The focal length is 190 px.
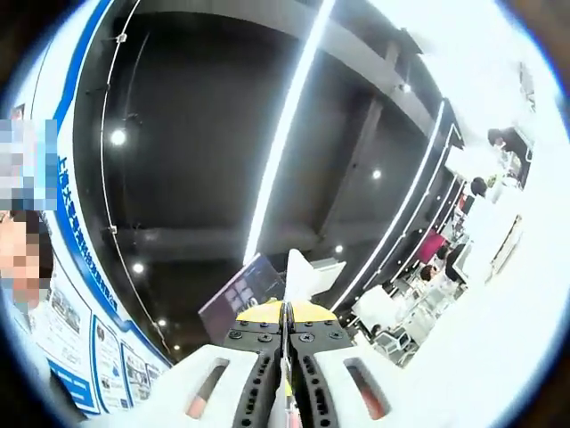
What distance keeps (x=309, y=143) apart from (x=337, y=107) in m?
0.657

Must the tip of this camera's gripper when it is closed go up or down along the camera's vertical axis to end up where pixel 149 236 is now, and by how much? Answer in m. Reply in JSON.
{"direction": "down", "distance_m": 0.211}

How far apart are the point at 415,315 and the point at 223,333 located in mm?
3318

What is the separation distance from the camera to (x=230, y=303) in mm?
882

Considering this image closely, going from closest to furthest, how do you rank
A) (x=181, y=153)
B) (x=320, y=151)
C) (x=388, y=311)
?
1. (x=181, y=153)
2. (x=320, y=151)
3. (x=388, y=311)

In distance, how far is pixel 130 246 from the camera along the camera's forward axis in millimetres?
1885

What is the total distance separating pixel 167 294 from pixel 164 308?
473 mm

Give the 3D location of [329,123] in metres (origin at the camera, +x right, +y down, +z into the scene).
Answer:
(0.604, -1.262, 2.267)

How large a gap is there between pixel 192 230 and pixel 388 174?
3524 mm

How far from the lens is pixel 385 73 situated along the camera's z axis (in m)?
1.800

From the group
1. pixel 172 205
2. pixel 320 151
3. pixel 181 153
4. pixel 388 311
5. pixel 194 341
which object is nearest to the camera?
pixel 181 153

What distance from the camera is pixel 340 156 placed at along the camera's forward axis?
8.565 ft

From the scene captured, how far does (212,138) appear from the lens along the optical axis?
6.164 feet

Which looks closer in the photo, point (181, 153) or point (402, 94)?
point (181, 153)

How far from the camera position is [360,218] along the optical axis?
11.398 ft

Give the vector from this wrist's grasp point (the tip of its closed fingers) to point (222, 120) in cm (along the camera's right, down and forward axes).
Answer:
(-71.4, -112.5, 168.7)

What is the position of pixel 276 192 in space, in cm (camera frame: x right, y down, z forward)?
(-11.8, -33.5, 253.4)

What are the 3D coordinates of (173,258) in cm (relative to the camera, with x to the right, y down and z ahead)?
(-158.6, 58.4, 227.7)

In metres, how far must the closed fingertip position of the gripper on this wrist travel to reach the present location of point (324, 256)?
3.615

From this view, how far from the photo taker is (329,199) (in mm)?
2944

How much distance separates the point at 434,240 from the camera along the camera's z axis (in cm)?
230.2

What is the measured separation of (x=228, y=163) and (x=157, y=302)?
9.001 feet

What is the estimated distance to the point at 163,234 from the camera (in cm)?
214.7

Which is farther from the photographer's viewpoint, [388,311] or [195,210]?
[388,311]

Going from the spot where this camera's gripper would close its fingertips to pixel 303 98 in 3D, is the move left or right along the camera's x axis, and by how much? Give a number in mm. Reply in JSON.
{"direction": "right", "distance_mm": 208}

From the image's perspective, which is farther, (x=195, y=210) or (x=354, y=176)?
(x=354, y=176)

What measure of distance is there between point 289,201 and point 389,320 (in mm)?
5228
